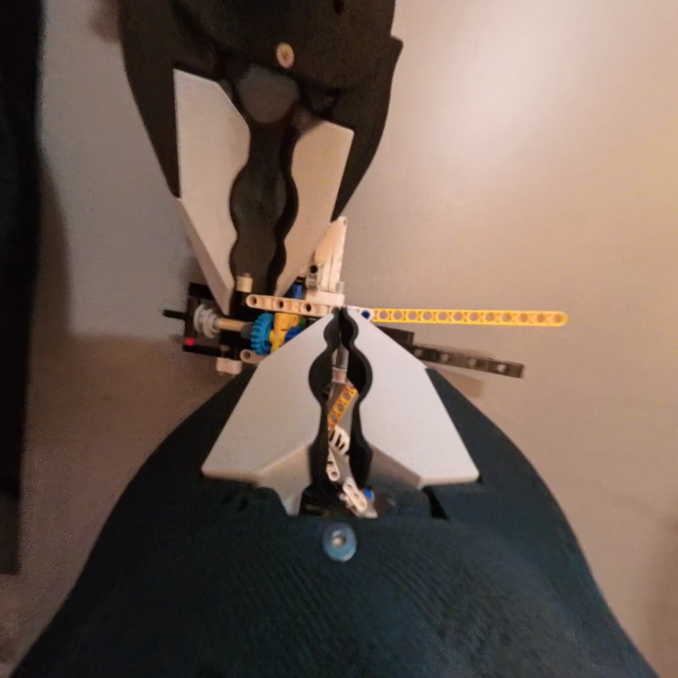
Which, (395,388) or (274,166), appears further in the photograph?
(274,166)

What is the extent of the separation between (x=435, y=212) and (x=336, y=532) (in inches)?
7.54

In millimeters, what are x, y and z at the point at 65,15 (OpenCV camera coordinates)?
(-178, -211, 192)

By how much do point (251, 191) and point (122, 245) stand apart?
9.9cm

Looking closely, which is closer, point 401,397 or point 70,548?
point 401,397

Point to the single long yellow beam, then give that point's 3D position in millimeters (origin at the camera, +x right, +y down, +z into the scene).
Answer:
(468, 316), at (69, -12, 155)

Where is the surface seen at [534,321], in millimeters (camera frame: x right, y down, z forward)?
(101, -9, 151)

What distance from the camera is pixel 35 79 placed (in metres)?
0.196

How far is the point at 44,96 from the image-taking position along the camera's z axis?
0.198 m

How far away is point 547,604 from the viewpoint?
0.141 ft

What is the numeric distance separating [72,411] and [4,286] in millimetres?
95

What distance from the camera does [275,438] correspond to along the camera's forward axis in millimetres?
72

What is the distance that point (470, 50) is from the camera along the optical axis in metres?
0.179

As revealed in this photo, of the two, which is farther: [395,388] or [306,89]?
[306,89]

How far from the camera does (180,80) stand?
0.099 meters

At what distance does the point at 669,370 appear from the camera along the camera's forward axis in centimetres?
19.2

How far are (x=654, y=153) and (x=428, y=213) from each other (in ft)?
0.455

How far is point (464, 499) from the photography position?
60 mm
